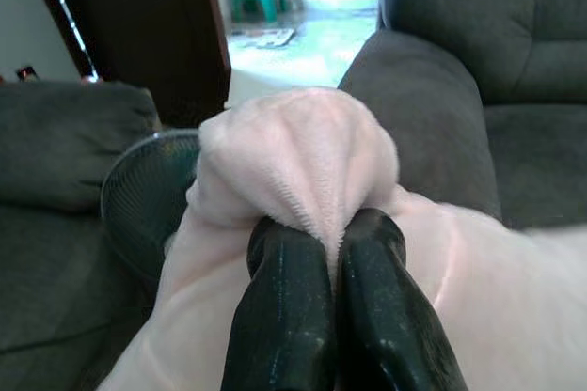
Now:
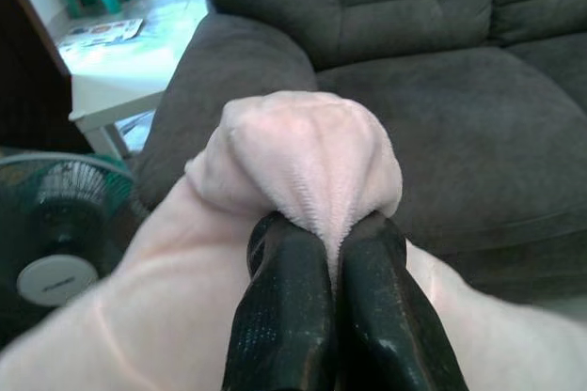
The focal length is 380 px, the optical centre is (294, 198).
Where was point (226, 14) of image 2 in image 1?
[401, 32]
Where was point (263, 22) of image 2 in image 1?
[439, 45]
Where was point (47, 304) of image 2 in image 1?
hidden
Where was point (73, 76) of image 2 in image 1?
[233, 70]
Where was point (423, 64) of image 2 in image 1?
out of view
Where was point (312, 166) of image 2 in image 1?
moved
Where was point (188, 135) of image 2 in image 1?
hidden
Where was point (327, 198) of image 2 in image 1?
moved
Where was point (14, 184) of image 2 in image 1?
[185, 156]
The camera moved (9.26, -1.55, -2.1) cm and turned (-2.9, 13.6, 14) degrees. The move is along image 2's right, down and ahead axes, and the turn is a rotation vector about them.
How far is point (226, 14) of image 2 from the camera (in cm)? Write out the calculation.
In image 1: (401, 32)
Lens distortion: small
With the camera's turn undone = (401, 32) rotated by (2.9, -13.6, -14) degrees = (265, 3)
Parallax in x = 265 - 226 = 39 px
Pixels from centre = 265 - 294 = -29 px
Depth = (focal length * move right - pixels from centre * move ahead) / parallax = (380 * 9.26 - (-29) * (-2.1)) / 39 = (3518.8 - 60.9) / 39 = 3457.9 / 39 = 88.7 cm
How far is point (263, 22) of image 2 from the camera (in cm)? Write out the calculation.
In image 1: (439, 45)
Lens distortion: small
With the camera's turn undone = (439, 45) rotated by (2.9, -13.6, -14) degrees = (304, 11)
Parallax in x = 304 - 263 = 41 px
Pixels from centre = 304 - 294 = 10 px
Depth = (focal length * move right - pixels from centre * move ahead) / parallax = (380 * 9.26 - 10 * (-2.1)) / 41 = (3518.8 - (-21)) / 41 = 3539.8 / 41 = 86.3 cm
